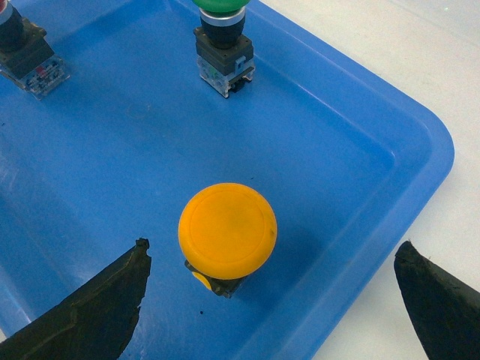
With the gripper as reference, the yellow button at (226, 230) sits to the left.
